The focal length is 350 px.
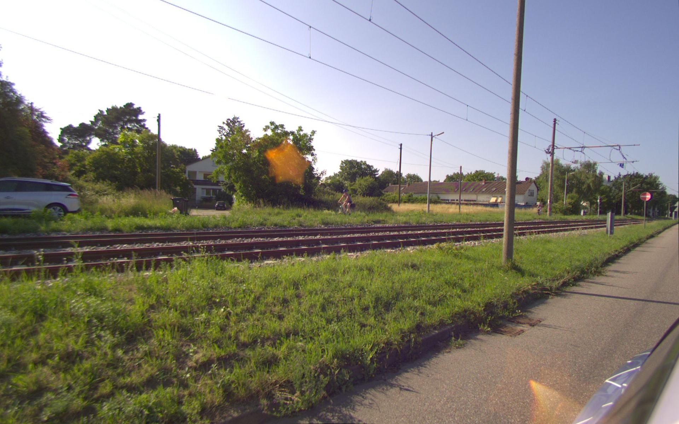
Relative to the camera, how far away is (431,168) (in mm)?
34541

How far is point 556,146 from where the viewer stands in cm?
3780

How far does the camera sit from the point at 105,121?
7217cm

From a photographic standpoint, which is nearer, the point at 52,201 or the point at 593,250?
the point at 593,250

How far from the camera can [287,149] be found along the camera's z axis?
111ft

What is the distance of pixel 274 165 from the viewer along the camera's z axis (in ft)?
108

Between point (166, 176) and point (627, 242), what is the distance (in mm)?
33993

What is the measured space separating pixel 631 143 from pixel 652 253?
27052 millimetres

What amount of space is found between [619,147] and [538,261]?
3277 centimetres

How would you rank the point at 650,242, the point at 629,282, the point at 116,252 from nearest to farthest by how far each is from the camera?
the point at 116,252, the point at 629,282, the point at 650,242

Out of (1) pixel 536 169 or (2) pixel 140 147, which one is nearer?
(1) pixel 536 169

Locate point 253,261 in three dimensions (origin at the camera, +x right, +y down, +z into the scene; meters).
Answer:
(-1.40, 0.88, 6.01)

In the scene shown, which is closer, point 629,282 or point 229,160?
point 629,282

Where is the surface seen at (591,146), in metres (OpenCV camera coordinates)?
(25.99, -6.02, 35.61)

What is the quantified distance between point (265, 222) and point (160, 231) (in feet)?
12.6

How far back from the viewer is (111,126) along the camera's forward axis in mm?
71946

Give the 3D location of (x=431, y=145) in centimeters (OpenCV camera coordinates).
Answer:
(946, -591, 3444)

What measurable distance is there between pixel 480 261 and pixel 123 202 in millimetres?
15937

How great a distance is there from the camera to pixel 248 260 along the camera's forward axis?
238 inches

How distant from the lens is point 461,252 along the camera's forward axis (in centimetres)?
802

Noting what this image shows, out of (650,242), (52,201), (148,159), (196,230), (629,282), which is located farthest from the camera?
(148,159)

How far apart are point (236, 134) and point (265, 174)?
18.2 feet

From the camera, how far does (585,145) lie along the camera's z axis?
118ft
